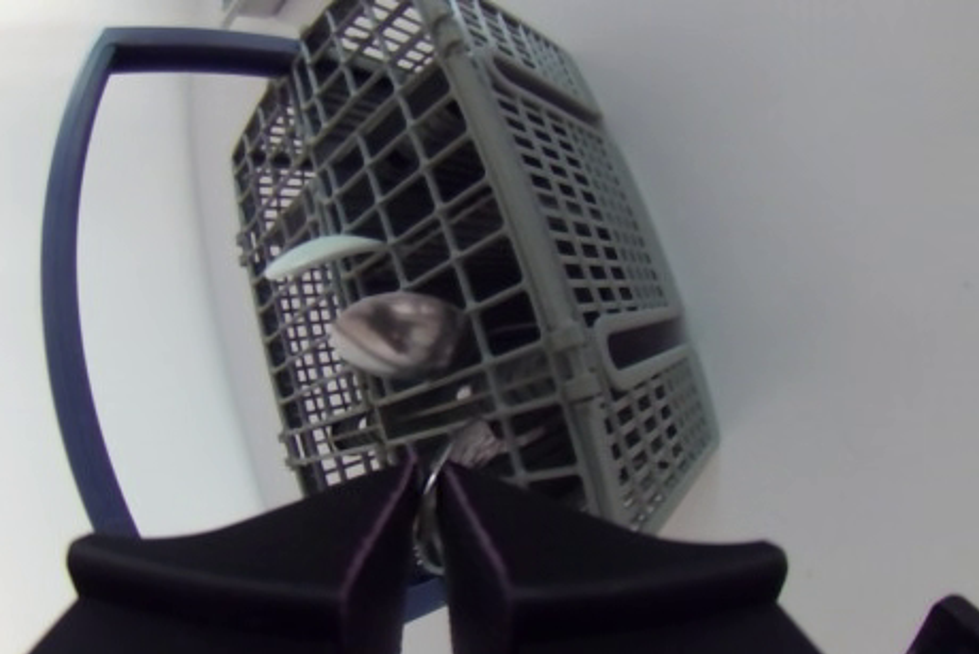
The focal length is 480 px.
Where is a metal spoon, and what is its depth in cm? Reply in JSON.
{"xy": [399, 329], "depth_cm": 12.3}
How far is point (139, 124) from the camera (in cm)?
59.3
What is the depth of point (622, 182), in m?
0.185
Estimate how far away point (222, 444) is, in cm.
54.8
